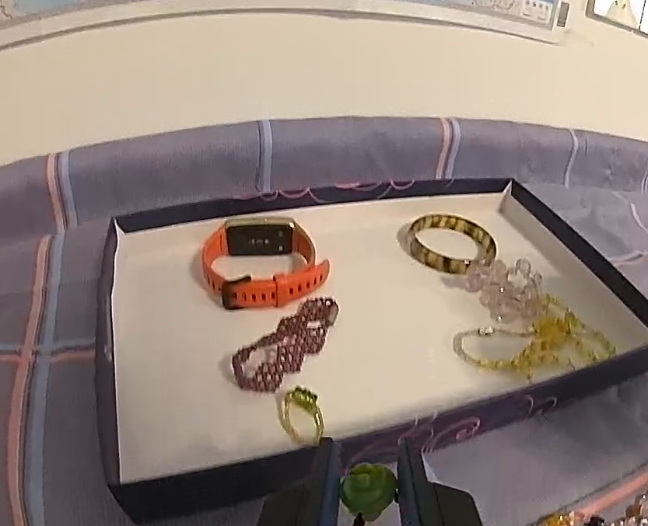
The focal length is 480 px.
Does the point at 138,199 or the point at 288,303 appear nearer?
the point at 288,303

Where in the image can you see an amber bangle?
[452, 241]

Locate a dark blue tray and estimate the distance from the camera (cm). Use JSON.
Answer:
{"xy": [583, 252], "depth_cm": 29.5}

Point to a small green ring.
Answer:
[300,413]

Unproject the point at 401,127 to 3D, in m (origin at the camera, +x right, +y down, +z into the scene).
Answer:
(0.066, -0.121, 0.408)

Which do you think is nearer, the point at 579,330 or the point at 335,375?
the point at 335,375

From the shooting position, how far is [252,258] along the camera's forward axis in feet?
0.961

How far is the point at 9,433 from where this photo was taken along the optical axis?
0.574 feet

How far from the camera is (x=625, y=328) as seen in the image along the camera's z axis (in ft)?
0.850

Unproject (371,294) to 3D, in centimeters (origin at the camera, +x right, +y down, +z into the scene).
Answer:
(2.7, 1.8, 27.2)

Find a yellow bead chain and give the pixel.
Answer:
[541, 342]

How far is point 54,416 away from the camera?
0.188 meters

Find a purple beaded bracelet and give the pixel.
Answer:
(283, 354)

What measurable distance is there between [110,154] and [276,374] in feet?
0.772

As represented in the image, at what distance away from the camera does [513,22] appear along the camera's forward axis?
39.1 cm

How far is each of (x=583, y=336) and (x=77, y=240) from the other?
32.9 cm

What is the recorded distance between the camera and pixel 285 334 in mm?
238

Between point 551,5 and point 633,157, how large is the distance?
239 millimetres

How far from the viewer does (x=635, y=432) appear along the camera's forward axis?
19.8cm

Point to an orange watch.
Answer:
[258, 264]

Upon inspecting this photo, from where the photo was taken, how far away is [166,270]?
278mm

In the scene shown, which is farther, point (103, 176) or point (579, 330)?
point (103, 176)

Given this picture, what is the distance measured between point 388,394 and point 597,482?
0.109 metres
